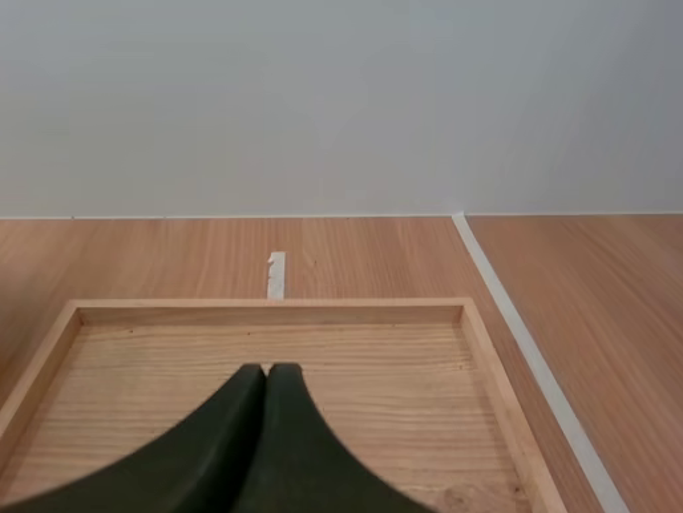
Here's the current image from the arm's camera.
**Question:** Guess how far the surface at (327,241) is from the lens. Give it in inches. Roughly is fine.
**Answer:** Roughly 17 inches.

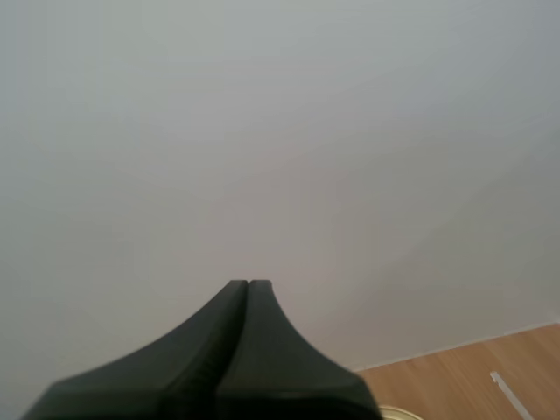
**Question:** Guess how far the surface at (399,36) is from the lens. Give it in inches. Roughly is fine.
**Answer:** Roughly 13 inches.

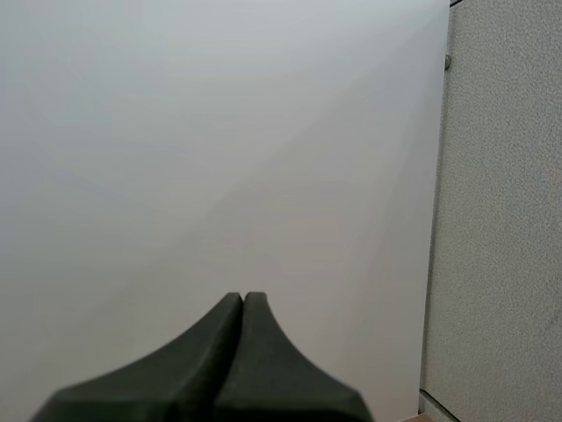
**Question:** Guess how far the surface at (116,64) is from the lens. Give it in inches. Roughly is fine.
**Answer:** Roughly 13 inches.

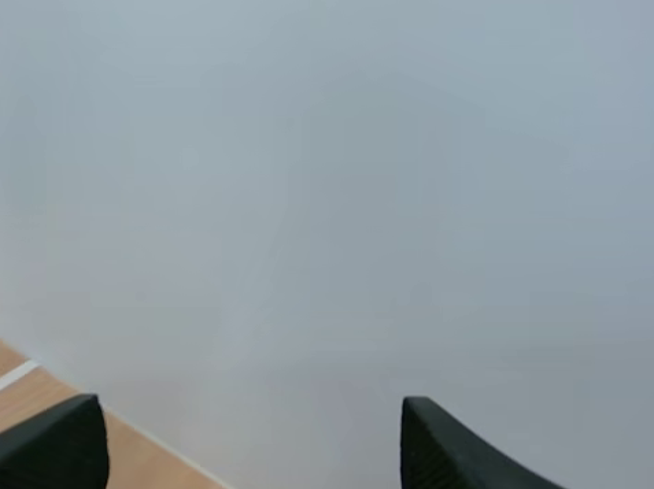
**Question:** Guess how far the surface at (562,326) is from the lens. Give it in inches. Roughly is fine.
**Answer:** Roughly 9 inches.

